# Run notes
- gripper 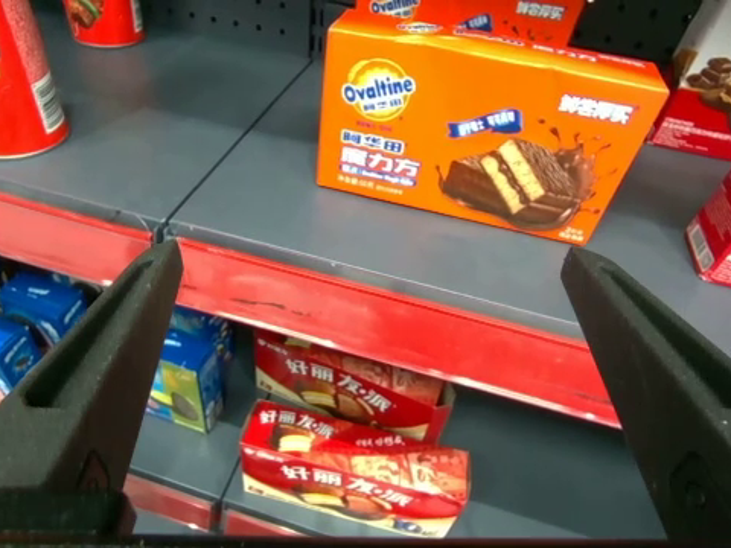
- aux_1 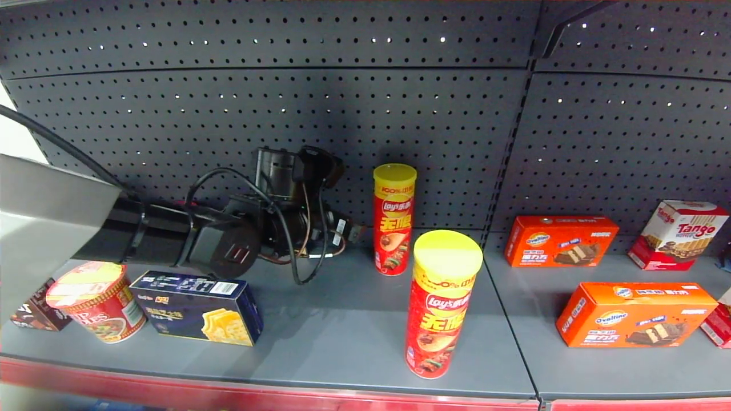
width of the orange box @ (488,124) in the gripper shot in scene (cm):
10.8
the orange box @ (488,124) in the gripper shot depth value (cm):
28.4
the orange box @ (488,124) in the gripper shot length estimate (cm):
17.7
